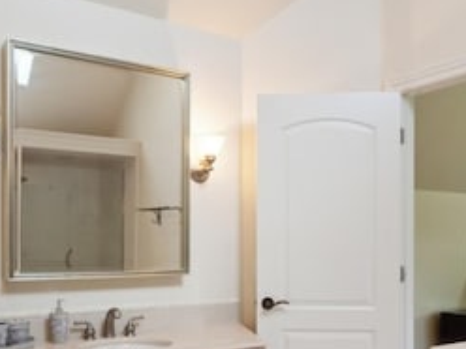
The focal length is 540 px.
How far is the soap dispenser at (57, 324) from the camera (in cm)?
241.4
